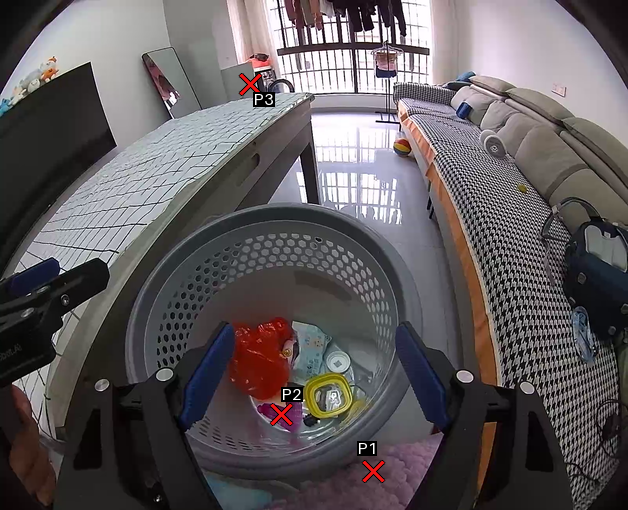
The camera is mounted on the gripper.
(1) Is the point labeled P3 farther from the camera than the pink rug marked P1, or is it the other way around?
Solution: the point labeled P3
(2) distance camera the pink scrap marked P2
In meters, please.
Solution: 0.330 m
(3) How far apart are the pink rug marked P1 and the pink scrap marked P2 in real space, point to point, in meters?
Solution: 0.199 m
